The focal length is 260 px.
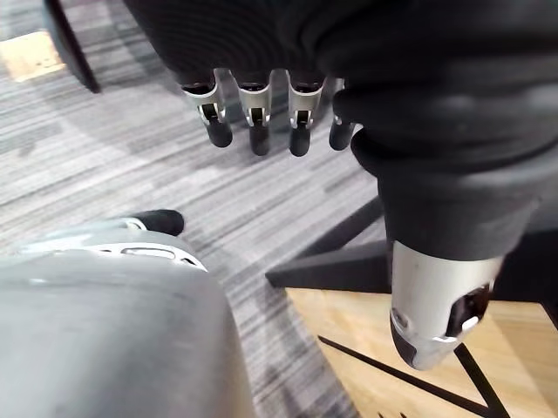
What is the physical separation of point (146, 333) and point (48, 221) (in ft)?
1.78

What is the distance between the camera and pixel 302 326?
1.898 ft

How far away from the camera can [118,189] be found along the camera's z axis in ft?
1.84

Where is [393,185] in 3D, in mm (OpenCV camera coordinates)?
(27, -8, 66)

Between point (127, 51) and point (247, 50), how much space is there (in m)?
0.77

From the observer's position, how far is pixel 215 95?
0.14 meters

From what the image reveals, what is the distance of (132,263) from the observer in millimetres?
178

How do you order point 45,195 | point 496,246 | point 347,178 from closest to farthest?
point 496,246 → point 45,195 → point 347,178

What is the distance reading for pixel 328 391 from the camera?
1.850 feet

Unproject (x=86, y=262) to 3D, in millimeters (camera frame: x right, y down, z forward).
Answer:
(-125, 28, 166)

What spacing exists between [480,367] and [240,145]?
0.62 m

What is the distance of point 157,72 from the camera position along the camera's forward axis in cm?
65.5

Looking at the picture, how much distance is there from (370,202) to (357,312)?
49.0cm

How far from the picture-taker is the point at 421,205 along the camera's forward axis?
6.5cm

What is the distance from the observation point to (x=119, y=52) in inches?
25.20

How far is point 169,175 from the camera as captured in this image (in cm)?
60.0

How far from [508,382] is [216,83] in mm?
249

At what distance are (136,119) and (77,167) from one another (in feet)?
0.53

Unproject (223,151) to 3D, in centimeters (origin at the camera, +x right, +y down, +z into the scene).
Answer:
(-15.6, -16.2, 65.8)

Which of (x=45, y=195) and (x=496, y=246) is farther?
(x=45, y=195)

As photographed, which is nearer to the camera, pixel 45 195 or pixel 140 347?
pixel 140 347

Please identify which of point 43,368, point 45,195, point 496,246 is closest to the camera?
point 496,246
